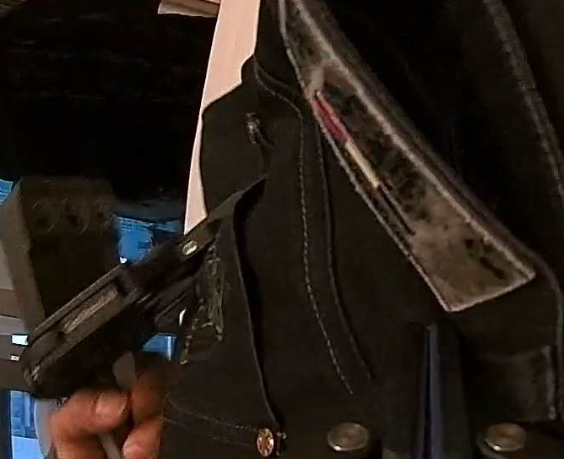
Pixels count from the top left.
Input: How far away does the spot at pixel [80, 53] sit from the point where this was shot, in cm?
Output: Roughly 125.1 cm
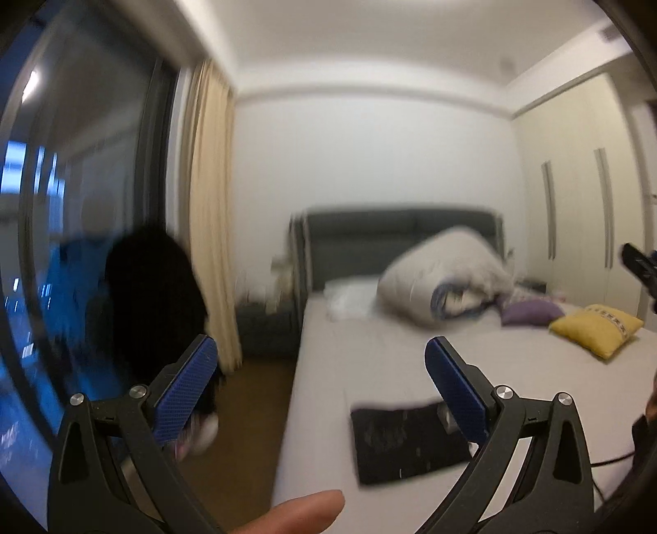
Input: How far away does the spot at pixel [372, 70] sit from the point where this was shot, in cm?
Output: Roughly 198.7 cm
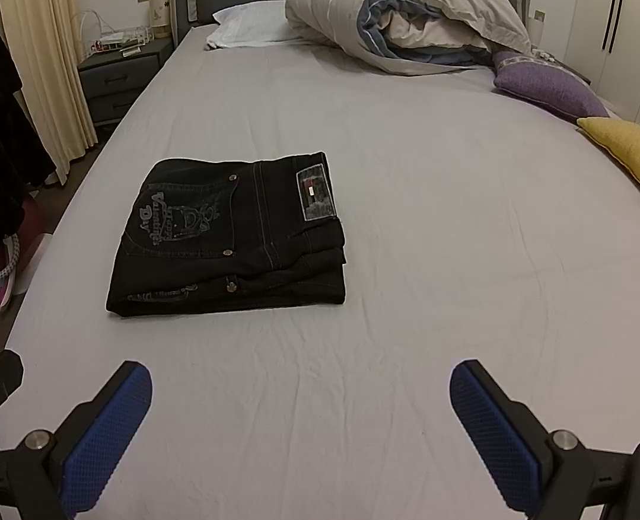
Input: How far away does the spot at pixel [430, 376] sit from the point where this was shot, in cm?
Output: Roughly 34.2 cm
